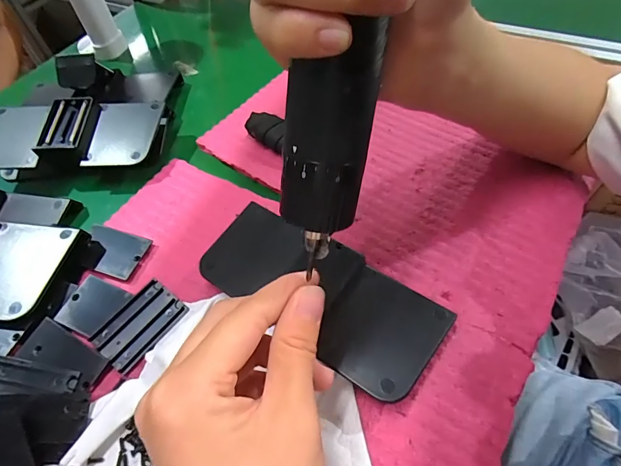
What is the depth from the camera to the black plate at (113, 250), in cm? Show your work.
Edge pixels: (89, 231), (150, 249)
True size across the line of sight ≈ 4.9 cm
Apparent size = √((150 - 89)² + (249 - 231)²) = 64 px
Focal length ≈ 400 px
Distance from the camera = focal length × true size / apparent size = 400 × 4.9 / 64 = 30.6 cm
